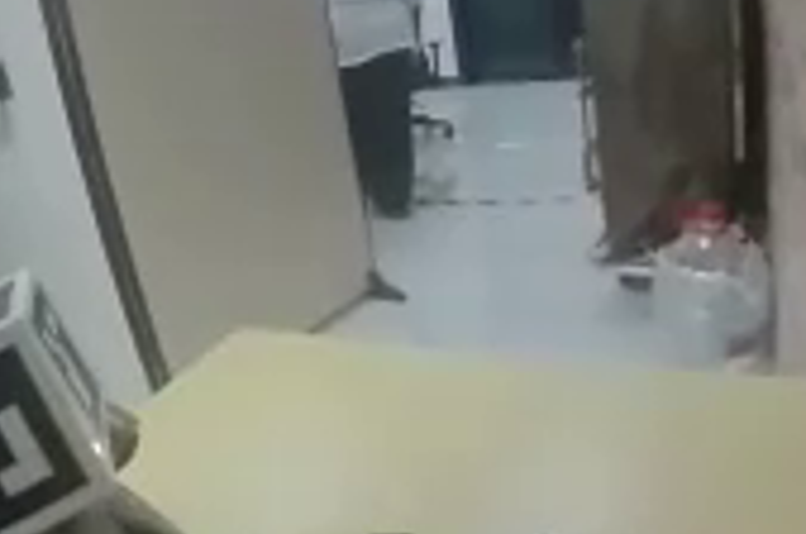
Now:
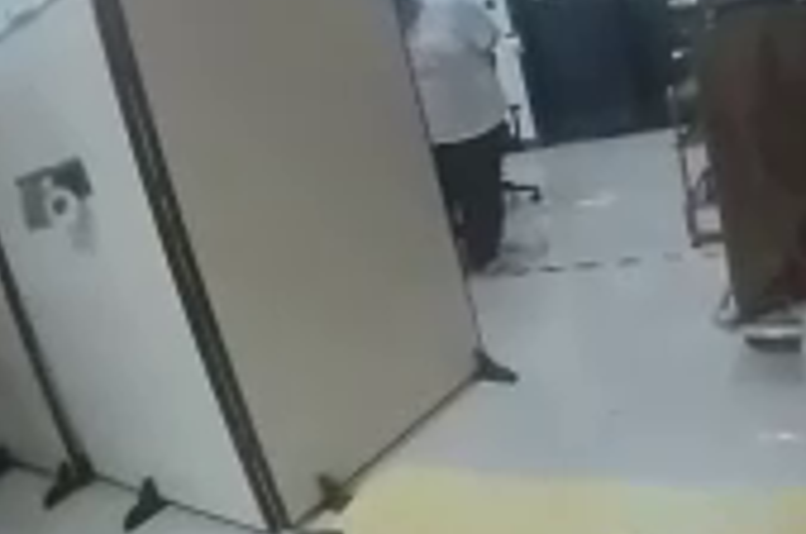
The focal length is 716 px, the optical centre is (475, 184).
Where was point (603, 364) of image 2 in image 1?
[486, 291]
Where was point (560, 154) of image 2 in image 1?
[480, 94]
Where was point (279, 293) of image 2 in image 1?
[183, 201]
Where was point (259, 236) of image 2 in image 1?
[168, 146]
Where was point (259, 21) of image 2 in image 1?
out of view
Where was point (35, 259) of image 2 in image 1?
out of view
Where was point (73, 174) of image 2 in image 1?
out of view
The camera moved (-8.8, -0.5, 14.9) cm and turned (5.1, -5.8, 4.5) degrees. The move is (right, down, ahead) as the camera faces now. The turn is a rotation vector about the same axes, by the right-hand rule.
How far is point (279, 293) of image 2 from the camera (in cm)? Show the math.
In image 1: (183, 201)
Lens distortion: too large to triangulate
Depth ≈ 174.1 cm
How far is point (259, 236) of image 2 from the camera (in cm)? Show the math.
In image 1: (168, 146)
Lens distortion: too large to triangulate
Depth ≈ 170.3 cm
